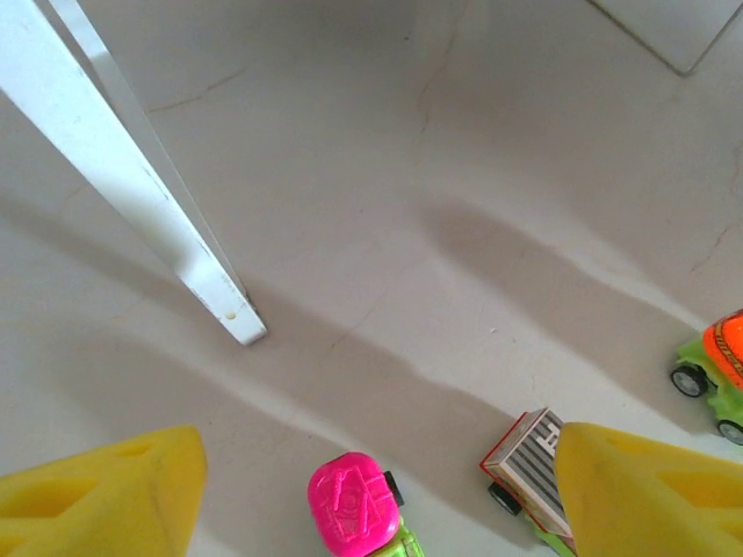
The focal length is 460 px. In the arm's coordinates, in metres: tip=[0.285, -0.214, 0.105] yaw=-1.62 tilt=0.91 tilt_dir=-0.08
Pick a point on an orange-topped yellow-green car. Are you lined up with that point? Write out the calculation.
Orange-topped yellow-green car: at (718, 366)
Spot straight below the gripper: (373, 468)
Gap right in the picture ≈ 0.128 m
Gap up in the picture ≈ 0.034 m
Picture right, in the arm's axes = (cos(yaw), sin(yaw)) = (cos(-1.62), sin(-1.62)) = (-0.049, -0.999)
Picture up, in the arm's axes = (-sin(yaw), cos(yaw)) = (0.999, -0.049)
Move = gap right * picture right + gap up * picture up = 0.128 * (-0.049, -0.999) + 0.034 * (0.999, -0.049) = (0.028, -0.130) m
Target = tip + move = (0.285, -0.214) + (0.028, -0.130) = (0.313, -0.344) m
Distance to move = sqrt(0.028^2 + (-0.130)^2) = 0.133 m
Lined up (within 0.02 m)? 0.133 >= 0.02, so no
